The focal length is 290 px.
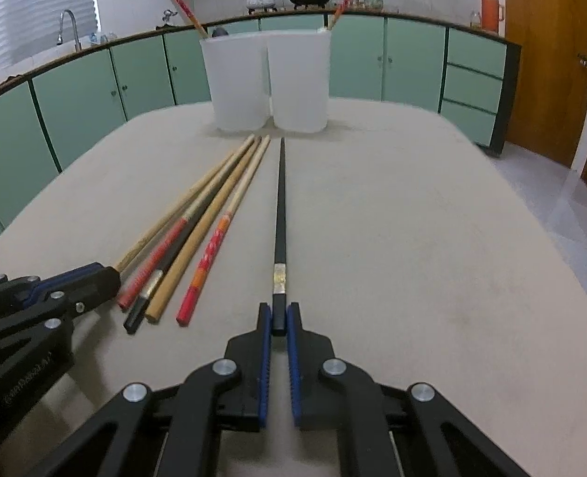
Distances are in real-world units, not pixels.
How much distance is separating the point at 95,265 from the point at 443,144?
363 mm

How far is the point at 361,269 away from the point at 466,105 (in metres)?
1.743

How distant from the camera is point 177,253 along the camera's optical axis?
17.3 centimetres

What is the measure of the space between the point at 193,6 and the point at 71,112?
1.851 m

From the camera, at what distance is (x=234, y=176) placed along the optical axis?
0.241 metres

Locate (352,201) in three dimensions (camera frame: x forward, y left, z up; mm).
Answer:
(213, -45, 28)

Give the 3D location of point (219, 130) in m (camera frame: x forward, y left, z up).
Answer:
(0.340, 0.094, 0.138)

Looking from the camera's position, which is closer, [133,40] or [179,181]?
[179,181]

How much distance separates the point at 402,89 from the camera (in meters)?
1.473

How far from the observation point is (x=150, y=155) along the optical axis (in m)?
0.304

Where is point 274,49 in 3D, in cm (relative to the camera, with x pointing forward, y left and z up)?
(25.6, 1.8, 20.1)

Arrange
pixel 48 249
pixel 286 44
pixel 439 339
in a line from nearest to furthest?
pixel 439 339
pixel 48 249
pixel 286 44

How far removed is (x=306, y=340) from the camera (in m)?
0.094

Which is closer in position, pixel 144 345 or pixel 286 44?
pixel 144 345

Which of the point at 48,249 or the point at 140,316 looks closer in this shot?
the point at 140,316

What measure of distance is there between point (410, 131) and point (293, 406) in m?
0.350

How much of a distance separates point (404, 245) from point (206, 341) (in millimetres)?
132

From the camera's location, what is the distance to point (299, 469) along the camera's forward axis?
8.4 cm

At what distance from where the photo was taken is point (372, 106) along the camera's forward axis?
0.409 metres

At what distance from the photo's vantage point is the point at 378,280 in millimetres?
156

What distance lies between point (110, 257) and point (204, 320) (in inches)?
3.83

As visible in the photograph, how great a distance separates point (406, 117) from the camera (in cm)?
37.0

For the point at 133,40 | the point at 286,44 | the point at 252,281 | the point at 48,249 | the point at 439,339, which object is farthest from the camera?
the point at 133,40
